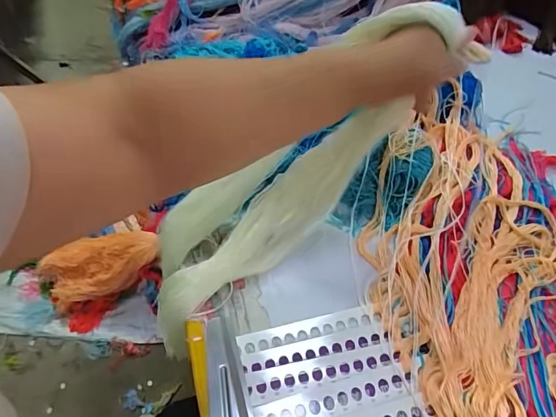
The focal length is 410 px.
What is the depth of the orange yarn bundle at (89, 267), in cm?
106.2
